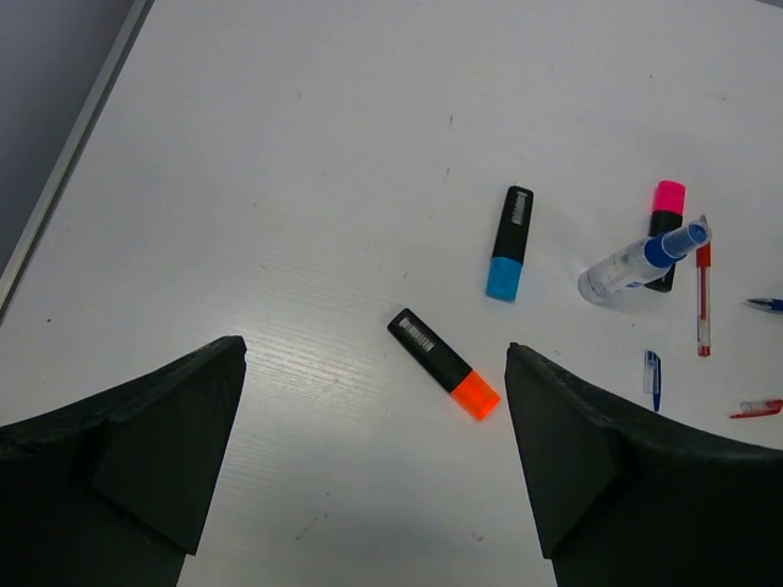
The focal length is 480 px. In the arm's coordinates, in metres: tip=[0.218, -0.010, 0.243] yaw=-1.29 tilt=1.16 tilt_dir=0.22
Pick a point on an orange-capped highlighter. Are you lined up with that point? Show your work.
Orange-capped highlighter: pixel (445, 365)
Spot straight below the gripper: (342, 401)
Error right in the picture ≈ 0.079 m
Error up in the picture ≈ 0.027 m
Picture right, in the arm's axes = (cos(yaw), sin(yaw)) = (cos(-1.29), sin(-1.29)) = (0.277, -0.961)
Picture up, in the arm's axes = (-sin(yaw), cos(yaw)) = (0.961, 0.277)
Move = error right × picture right + error up × picture up = 0.079 × (0.277, -0.961) + 0.027 × (0.961, 0.277) = (0.048, -0.068) m
Target = tip + move = (0.218, -0.010) + (0.048, -0.068) = (0.266, -0.078) m
Length of the move = √(0.048² + (-0.068)²) = 0.083 m
Lined up (within 0.02 m)? 0.083 ≥ 0.02, so no
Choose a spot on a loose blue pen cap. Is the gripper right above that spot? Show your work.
Loose blue pen cap: pixel (652, 377)
Spot straight below the gripper: (342, 401)
Error right in the picture ≈ 0.264 m
Error up in the picture ≈ 0.023 m
Picture right, in the arm's axes = (cos(yaw), sin(yaw)) = (cos(-1.29), sin(-1.29)) = (0.277, -0.961)
Picture up, in the arm's axes = (-sin(yaw), cos(yaw)) = (0.961, 0.277)
Move = error right × picture right + error up × picture up = 0.264 × (0.277, -0.961) + 0.023 × (0.961, 0.277) = (0.095, -0.247) m
Target = tip + move = (0.218, -0.010) + (0.095, -0.247) = (0.313, -0.257) m
Length of the move = √(0.095² + (-0.247)²) = 0.265 m
Lined up (within 0.02 m)? 0.265 ≥ 0.02, so no
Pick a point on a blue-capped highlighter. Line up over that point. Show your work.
Blue-capped highlighter: pixel (510, 243)
Spot straight below the gripper: (342, 401)
Error right in the picture ≈ 0.137 m
Error up in the picture ≈ 0.131 m
Picture right, in the arm's axes = (cos(yaw), sin(yaw)) = (cos(-1.29), sin(-1.29)) = (0.277, -0.961)
Picture up, in the arm's axes = (-sin(yaw), cos(yaw)) = (0.961, 0.277)
Move = error right × picture right + error up × picture up = 0.137 × (0.277, -0.961) + 0.131 × (0.961, 0.277) = (0.164, -0.095) m
Target = tip + move = (0.218, -0.010) + (0.164, -0.095) = (0.382, -0.105) m
Length of the move = √(0.164² + (-0.095)²) = 0.190 m
Already lined up (within 0.02 m)? 0.190 ≥ 0.02, so no
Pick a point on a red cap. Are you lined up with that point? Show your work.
Red cap: pixel (759, 407)
Spot straight below the gripper: (342, 401)
Error right in the picture ≈ 0.361 m
Error up in the picture ≈ -0.002 m
Picture right, in the arm's axes = (cos(yaw), sin(yaw)) = (cos(-1.29), sin(-1.29)) = (0.277, -0.961)
Picture up, in the arm's axes = (-sin(yaw), cos(yaw)) = (0.961, 0.277)
Move = error right × picture right + error up × picture up = 0.361 × (0.277, -0.961) + (-0.002) × (0.961, 0.277) = (0.098, -0.347) m
Target = tip + move = (0.218, -0.010) + (0.098, -0.347) = (0.316, -0.357) m
Length of the move = √(0.098² + (-0.347)²) = 0.361 m
Lined up (within 0.02 m)? 0.361 ≥ 0.02, so no
